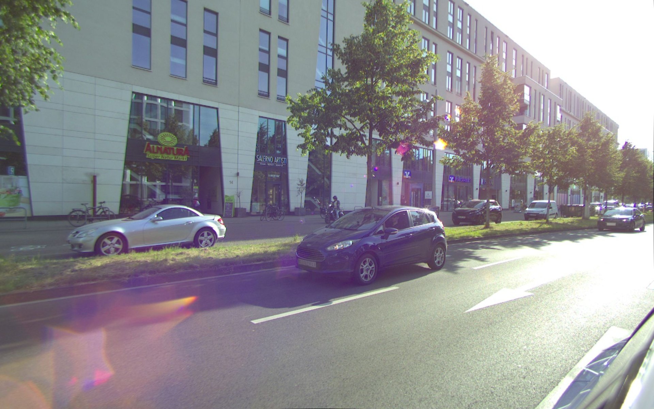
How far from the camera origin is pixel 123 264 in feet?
22.4

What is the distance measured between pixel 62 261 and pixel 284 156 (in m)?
18.9

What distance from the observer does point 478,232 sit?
15.2m

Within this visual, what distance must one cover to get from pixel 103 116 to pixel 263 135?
21.4m

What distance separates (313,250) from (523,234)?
47.2 feet

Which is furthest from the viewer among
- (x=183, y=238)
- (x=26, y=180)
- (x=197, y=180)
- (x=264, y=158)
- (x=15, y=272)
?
(x=264, y=158)

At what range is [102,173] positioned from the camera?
17941 millimetres

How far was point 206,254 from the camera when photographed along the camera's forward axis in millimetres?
7991

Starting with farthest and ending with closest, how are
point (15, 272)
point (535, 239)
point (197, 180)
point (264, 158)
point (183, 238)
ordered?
point (264, 158) → point (197, 180) → point (535, 239) → point (183, 238) → point (15, 272)

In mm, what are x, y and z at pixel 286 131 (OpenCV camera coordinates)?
(-2704, -5000, 25432)

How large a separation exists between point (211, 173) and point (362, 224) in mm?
20086

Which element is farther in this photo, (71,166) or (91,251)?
(71,166)

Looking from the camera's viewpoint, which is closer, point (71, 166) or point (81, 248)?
point (81, 248)

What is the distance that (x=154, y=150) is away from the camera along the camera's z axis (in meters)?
19.6

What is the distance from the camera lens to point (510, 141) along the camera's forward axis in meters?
18.7

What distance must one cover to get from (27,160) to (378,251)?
17.9m

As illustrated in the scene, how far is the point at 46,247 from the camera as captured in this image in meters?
9.95

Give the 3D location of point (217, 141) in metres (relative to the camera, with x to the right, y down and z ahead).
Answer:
(-6.84, -3.72, 22.05)

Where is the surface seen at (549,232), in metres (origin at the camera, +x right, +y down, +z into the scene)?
(12.26, 1.66, 18.27)

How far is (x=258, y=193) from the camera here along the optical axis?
30245mm

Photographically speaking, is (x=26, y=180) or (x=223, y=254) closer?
(x=223, y=254)

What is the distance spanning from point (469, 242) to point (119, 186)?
17807 mm

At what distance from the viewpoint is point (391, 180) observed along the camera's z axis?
33733 mm
